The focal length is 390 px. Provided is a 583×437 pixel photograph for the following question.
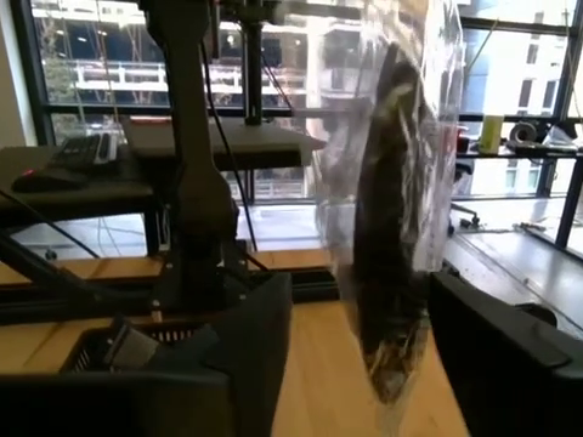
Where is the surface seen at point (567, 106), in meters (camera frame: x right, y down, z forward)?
(2.628, -1.072, 3.487)

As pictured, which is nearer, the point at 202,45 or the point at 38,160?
the point at 202,45

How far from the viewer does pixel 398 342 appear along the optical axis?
0.102 metres

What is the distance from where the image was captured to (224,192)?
0.494m

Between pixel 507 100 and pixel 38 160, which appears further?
pixel 507 100

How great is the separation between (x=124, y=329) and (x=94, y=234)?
2477 millimetres

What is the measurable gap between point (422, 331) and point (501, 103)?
158.86 inches

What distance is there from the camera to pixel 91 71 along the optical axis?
10.349 feet

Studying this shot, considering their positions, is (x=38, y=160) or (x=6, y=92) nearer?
(x=38, y=160)

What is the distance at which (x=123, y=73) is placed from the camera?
10.412 ft

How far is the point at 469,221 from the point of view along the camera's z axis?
3.165 metres

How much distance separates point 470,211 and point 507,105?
113.3cm

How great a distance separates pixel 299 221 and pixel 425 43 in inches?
120.09

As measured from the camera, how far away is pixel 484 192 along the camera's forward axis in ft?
11.701

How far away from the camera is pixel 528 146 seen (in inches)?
86.45

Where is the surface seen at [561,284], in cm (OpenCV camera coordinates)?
(164.7, 40.4, 224.1)

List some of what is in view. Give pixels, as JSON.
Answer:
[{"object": "clear crinkly packet", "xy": [391, 182]}]

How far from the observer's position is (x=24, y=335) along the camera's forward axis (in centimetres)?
48.5
